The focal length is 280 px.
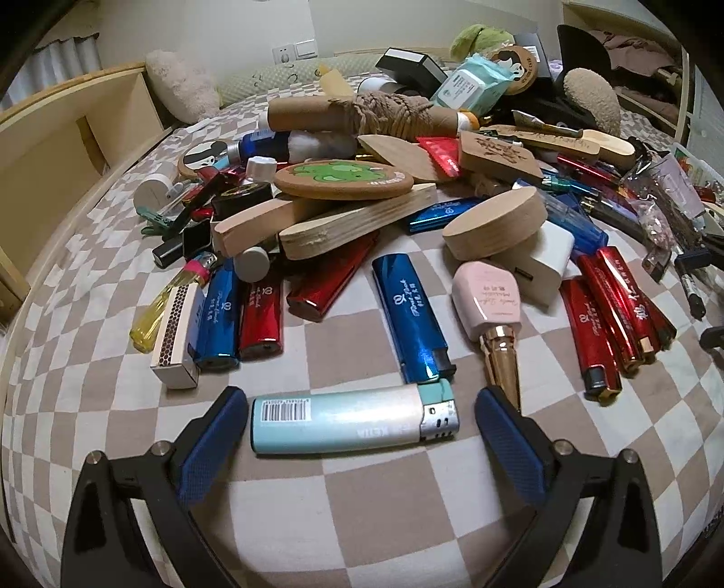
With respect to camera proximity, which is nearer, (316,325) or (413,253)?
(316,325)

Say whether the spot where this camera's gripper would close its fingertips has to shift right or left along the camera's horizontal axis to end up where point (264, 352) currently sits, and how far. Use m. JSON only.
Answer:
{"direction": "left", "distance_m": 0.044}

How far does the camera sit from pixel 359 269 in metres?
0.163

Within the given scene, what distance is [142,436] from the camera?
92 mm

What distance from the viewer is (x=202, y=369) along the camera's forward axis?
0.387ft

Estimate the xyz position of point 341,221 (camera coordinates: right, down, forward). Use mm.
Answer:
(-9, -46, 138)

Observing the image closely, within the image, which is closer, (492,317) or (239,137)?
(492,317)

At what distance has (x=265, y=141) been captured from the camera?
25.3 centimetres

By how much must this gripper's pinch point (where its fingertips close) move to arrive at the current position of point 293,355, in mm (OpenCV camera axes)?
(-30, -14, -4)

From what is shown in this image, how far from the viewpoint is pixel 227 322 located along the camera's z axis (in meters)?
0.129

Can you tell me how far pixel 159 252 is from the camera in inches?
6.82

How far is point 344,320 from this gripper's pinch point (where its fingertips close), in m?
0.032

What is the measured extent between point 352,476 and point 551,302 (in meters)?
0.136

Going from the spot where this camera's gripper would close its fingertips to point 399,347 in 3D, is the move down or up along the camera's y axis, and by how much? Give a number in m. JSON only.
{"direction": "up", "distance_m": 0.018}

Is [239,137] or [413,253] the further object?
[239,137]

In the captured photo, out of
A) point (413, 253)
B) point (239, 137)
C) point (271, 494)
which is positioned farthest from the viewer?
point (239, 137)

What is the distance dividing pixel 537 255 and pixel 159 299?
0.220 m

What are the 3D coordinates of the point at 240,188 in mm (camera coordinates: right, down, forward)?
(-91, -94, 185)

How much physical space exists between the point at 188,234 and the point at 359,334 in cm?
14.0

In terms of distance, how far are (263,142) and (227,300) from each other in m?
0.217

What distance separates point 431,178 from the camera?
0.213m

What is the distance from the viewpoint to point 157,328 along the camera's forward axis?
129mm

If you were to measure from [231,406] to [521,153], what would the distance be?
28.4 centimetres

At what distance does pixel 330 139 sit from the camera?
244 mm

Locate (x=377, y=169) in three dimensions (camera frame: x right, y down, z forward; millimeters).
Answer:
(13, -104, 185)

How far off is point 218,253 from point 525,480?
20.3 centimetres

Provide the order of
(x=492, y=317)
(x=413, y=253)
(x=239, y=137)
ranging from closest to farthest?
1. (x=492, y=317)
2. (x=413, y=253)
3. (x=239, y=137)
